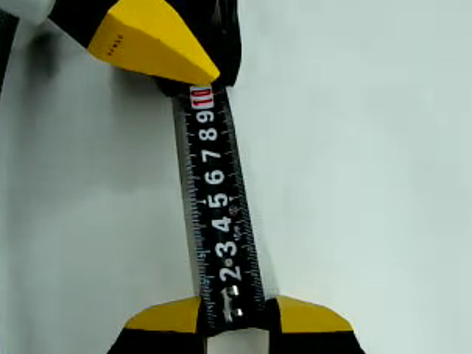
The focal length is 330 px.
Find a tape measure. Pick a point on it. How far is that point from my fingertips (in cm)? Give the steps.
Where the fingertips would meet: at (249, 283), depth ≈ 12.5 cm
Tape measure: at (220, 222), depth ≈ 12.1 cm
Ahead = object depth - fingertip depth = 12.1 - 12.5 = -0.4 cm
Right of the fingertips ≈ -1.1 cm
Down from the fingertips ≈ -2.8 cm
Straight-line distance = √(ahead² + right² + down²) = √((-0.4)² + (-1.1)² + (-2.8)²) = 3.0 cm
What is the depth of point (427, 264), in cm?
12.9
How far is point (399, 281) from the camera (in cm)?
12.7
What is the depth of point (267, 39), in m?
0.180
